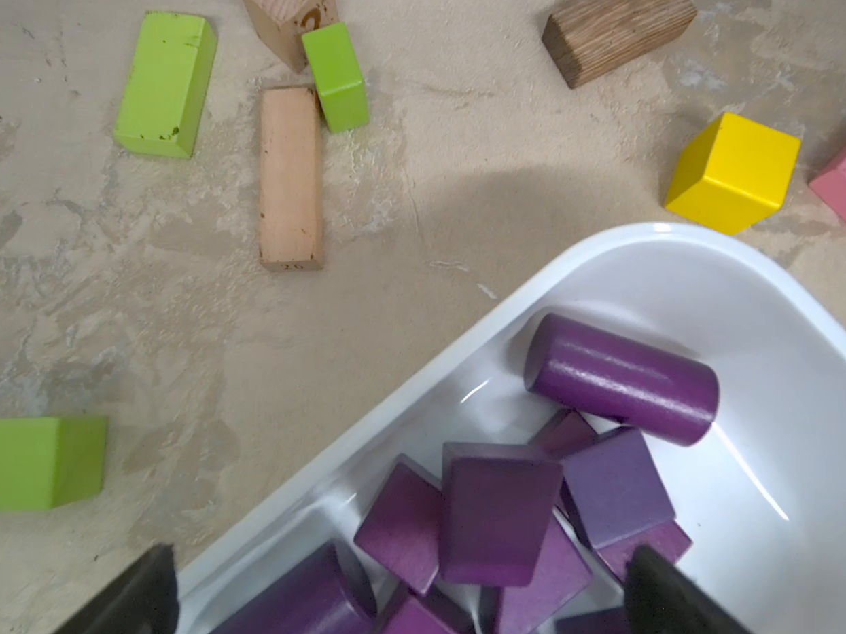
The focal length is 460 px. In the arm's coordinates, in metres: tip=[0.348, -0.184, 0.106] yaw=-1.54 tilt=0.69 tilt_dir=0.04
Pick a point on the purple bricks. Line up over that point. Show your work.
Purple bricks: at (498, 511)
Spot straight below the gripper: (405, 509)
Error right in the image ~ 0.027 m
Error up in the image ~ 0.003 m
Image right, in the arm's axes = (cos(yaw), sin(yaw)) = (cos(-1.54), sin(-1.54)) = (0.031, -1.000)
Image up, in the arm's axes = (-sin(yaw), cos(yaw)) = (1.000, 0.031)
Move = error right * image right + error up * image up = 0.027 * (0.031, -1.000) + 0.003 * (1.000, 0.031) = (0.004, -0.027) m
Goal = tip + move = (0.348, -0.184) + (0.004, -0.027) = (0.352, -0.211) m
Length of the move = sqrt(0.004**2 + (-0.027)**2) = 0.027 m
Lined up before the move (within 0.02 m)? 0.027 >= 0.02, so no
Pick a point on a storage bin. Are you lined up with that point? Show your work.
Storage bin: at (830, 478)
Spot straight below the gripper: (405, 509)
Error right in the image ~ 0.139 m
Error up in the image ~ 0.010 m
Image right, in the arm's axes = (cos(yaw), sin(yaw)) = (cos(-1.54), sin(-1.54)) = (0.031, -1.000)
Image up, in the arm's axes = (-sin(yaw), cos(yaw)) = (1.000, 0.031)
Move = error right * image right + error up * image up = 0.139 * (0.031, -1.000) + 0.010 * (1.000, 0.031) = (0.014, -0.139) m
Goal = tip + move = (0.348, -0.184) + (0.014, -0.139) = (0.362, -0.323) m
Length of the move = sqrt(0.014**2 + (-0.139)**2) = 0.140 m
Lined up (within 0.02 m)? 0.140 >= 0.02, so no
